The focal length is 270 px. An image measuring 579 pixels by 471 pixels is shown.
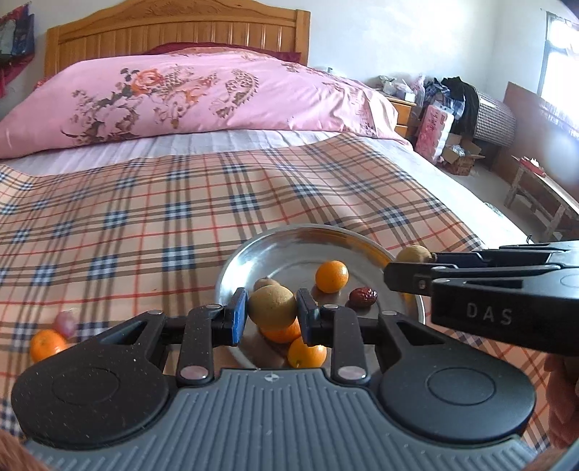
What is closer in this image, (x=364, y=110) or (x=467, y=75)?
(x=364, y=110)

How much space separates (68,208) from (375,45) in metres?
2.385

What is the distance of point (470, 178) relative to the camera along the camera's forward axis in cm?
204.0

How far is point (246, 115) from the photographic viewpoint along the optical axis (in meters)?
0.722

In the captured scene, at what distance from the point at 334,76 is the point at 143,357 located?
1.395 m

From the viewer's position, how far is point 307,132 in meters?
0.778

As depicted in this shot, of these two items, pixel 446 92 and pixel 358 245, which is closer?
pixel 358 245

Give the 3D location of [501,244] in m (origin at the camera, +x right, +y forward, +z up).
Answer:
(0.495, 0.435, -0.033)

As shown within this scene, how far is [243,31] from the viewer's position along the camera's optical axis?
4.856ft

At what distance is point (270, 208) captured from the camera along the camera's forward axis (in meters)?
0.393

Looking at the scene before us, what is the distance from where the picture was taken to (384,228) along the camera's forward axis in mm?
346

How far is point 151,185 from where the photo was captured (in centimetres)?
41.2

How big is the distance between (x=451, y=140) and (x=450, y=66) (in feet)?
2.974

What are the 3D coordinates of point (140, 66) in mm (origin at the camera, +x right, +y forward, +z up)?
(-408, 630, 490)

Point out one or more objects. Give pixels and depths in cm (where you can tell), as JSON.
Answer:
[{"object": "red date", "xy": [363, 297], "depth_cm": 26.5}, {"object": "pale pink fruit", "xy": [65, 322], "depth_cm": 19.2}, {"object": "small brown fruit", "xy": [265, 282]}, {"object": "metal plate", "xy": [231, 267], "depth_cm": 27.0}, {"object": "plaid cloth", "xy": [144, 224], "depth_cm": 34.5}, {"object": "pink quilt", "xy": [203, 94], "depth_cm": 67.2}]

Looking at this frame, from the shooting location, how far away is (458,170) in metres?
1.997

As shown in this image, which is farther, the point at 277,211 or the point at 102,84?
the point at 102,84

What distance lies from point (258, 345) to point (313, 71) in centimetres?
124.0
